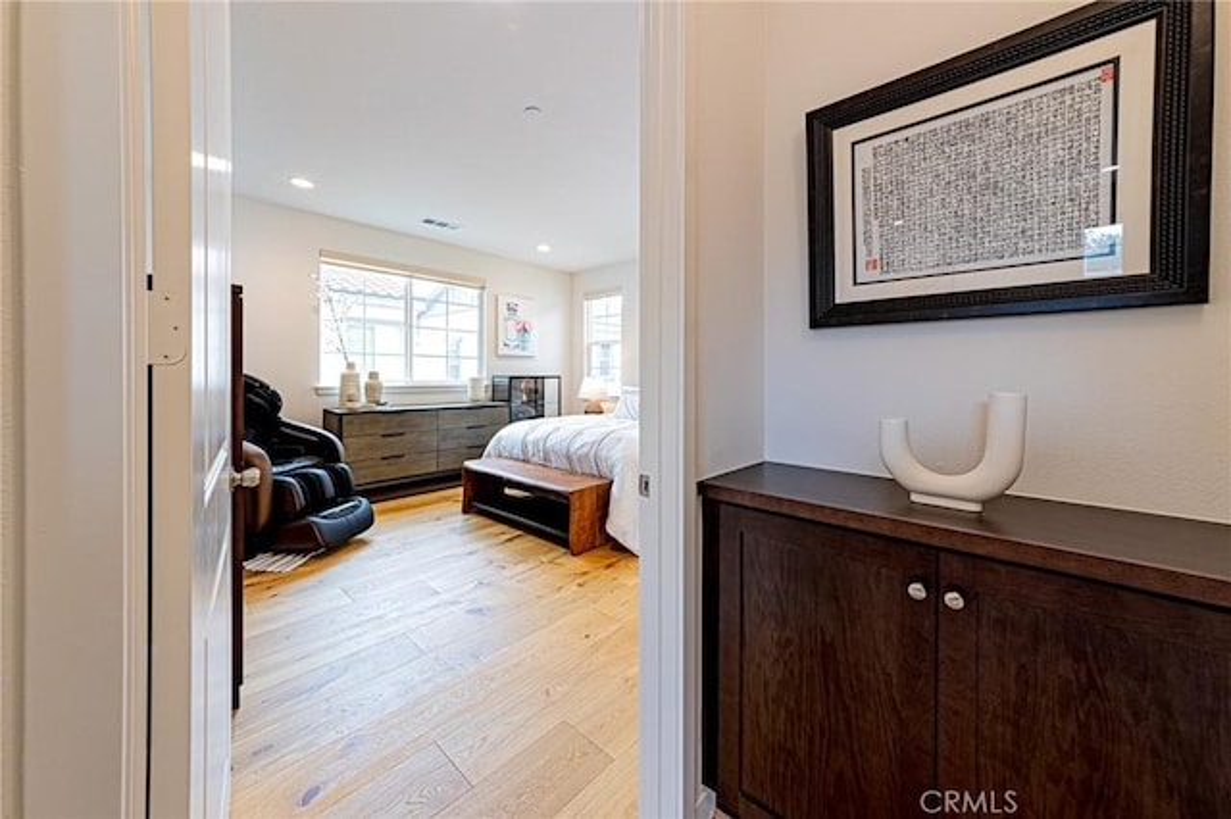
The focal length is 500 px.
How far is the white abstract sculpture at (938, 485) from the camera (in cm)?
90.9
